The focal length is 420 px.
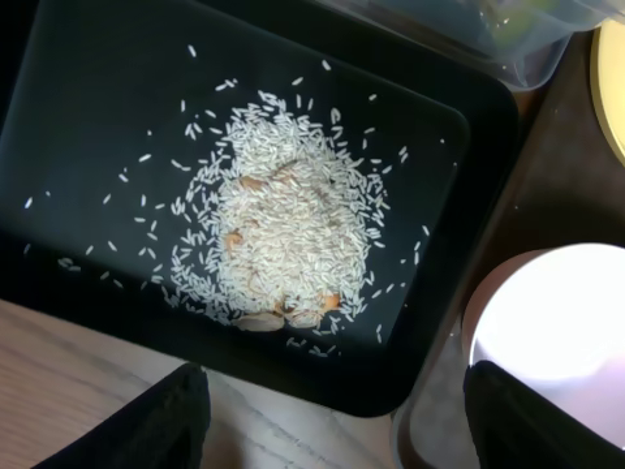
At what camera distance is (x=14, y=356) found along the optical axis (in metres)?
0.26

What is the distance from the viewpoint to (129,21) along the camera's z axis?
23.5 cm

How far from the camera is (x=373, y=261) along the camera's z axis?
0.826ft

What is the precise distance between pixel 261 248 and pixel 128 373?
11.7cm

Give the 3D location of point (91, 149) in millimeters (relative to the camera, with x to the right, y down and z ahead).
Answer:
(-124, -48, 243)

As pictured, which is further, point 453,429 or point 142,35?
point 453,429

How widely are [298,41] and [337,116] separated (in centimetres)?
4.6

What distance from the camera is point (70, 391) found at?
0.26 metres

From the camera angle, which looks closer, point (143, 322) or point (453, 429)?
point (143, 322)

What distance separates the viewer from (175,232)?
9.80 inches

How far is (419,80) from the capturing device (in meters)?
0.23

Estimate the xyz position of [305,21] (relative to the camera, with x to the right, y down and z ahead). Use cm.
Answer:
(-0.3, -10.9, 21.6)

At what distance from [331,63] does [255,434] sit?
0.757 ft

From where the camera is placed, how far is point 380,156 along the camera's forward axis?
0.24 m

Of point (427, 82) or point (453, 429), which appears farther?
point (453, 429)

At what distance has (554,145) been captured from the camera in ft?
0.80

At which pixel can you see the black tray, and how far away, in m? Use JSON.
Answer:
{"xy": [72, 130], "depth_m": 0.242}

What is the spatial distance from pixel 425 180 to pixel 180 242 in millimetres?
148
